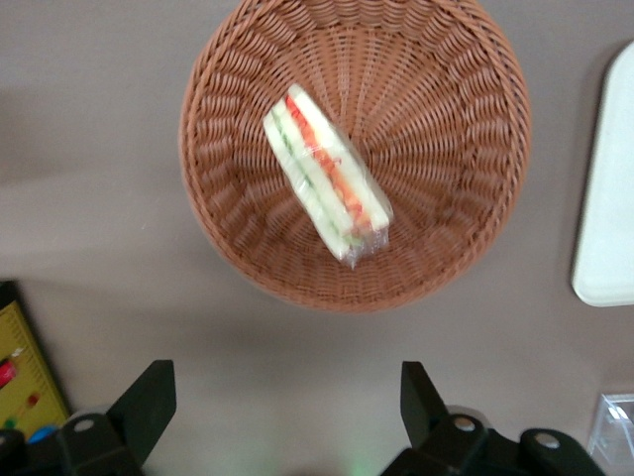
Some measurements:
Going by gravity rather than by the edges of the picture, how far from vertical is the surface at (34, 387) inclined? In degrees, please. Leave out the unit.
1
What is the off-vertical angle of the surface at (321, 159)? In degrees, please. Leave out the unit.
49
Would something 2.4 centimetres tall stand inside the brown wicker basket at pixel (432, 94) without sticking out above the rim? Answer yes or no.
Yes
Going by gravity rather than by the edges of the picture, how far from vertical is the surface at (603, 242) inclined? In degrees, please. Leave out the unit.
89
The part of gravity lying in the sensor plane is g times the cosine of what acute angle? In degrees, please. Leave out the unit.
67
